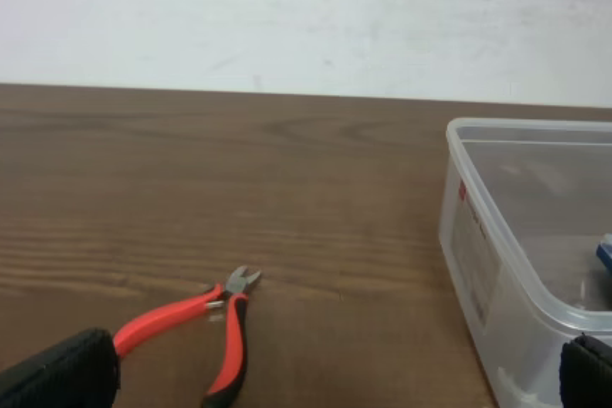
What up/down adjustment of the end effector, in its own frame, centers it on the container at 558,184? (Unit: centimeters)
8.1 cm down
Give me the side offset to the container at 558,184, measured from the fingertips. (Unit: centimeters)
17.1 cm to the right
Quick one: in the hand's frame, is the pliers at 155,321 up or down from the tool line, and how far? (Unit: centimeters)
12.1 cm down
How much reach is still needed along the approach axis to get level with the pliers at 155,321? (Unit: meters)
0.146 m
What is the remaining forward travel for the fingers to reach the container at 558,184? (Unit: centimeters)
26.0 cm
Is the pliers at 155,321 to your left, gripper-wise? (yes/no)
yes
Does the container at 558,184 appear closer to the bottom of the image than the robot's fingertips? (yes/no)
no
